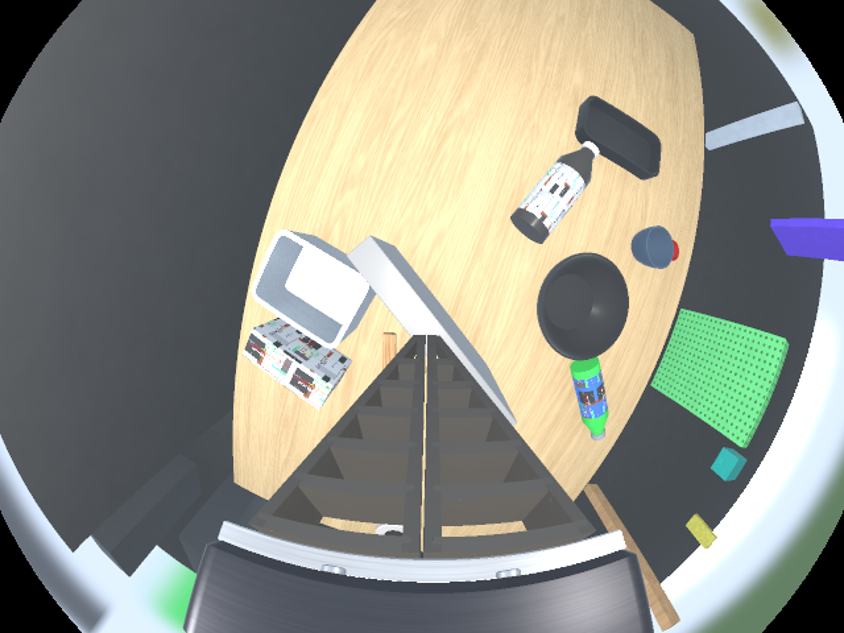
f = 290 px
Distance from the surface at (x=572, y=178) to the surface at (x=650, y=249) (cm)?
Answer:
Around 22.7 cm
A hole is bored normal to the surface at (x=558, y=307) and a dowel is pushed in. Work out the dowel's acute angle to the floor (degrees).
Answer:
Around 90°
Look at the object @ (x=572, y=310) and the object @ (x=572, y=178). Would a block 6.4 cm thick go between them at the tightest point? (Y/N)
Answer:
N
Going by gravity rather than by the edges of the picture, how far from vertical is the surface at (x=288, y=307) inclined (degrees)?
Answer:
Around 1°
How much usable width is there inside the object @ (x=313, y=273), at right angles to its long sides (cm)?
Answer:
Around 9.2 cm
